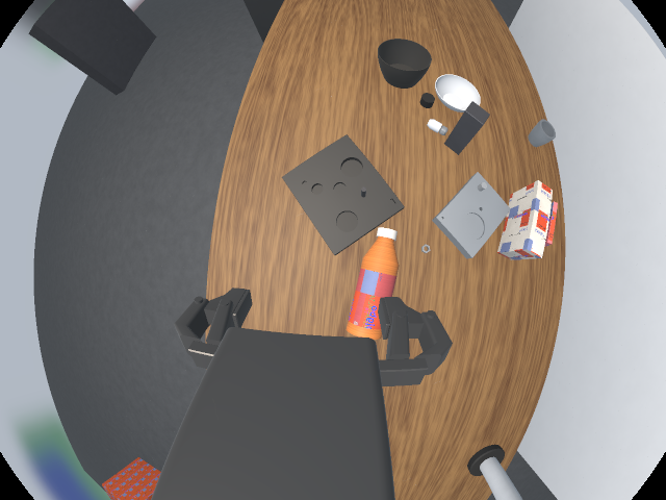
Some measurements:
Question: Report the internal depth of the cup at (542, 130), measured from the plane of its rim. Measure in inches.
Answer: ~2 inches.

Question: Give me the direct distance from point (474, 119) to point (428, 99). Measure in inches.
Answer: ~5 inches.

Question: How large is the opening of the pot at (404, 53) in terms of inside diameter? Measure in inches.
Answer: ~4 inches.

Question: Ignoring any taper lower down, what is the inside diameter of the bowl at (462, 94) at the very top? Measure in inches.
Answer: ~4 inches.

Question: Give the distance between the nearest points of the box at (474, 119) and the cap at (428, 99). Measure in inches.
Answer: ~3 inches.

